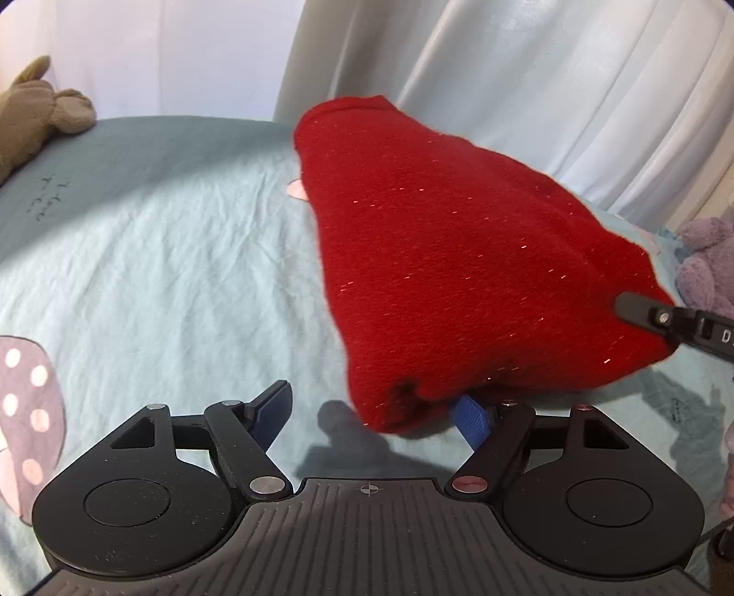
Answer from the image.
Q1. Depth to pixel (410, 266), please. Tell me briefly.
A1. Approximately 16.0 cm.

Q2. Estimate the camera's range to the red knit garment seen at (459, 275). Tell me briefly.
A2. 15.6 cm.

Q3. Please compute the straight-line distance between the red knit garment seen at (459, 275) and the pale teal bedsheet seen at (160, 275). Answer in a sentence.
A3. I'd say 19.6 cm.

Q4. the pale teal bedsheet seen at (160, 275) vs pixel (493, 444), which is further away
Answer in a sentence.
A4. The more distant is the pale teal bedsheet seen at (160, 275).

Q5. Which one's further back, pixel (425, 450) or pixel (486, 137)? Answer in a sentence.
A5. Pixel (486, 137) sits farther back.

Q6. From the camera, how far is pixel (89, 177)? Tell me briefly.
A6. Roughly 24.7 cm.

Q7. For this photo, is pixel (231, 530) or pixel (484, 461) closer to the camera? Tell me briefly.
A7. Closer: pixel (231, 530)

